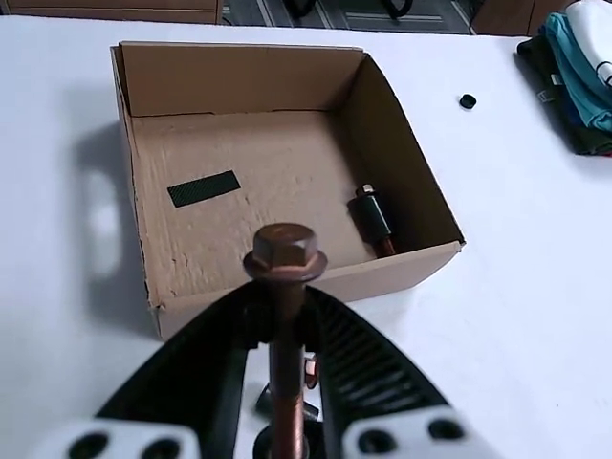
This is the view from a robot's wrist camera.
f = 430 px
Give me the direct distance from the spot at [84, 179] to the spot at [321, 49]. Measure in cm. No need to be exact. 20
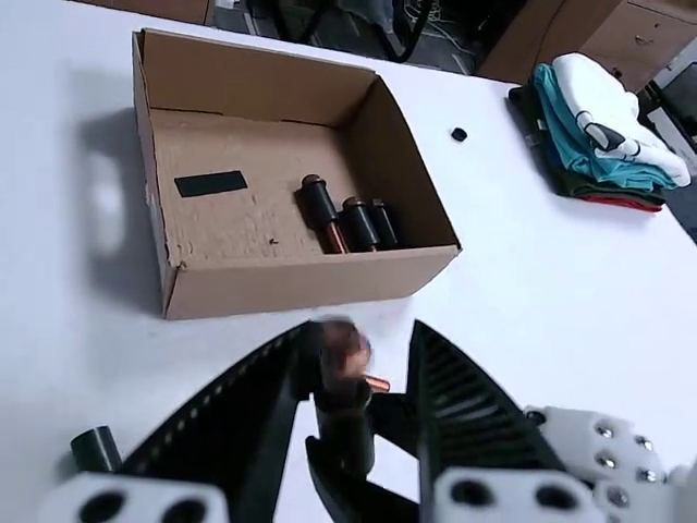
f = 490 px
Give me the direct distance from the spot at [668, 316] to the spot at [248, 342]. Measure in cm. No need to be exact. 43
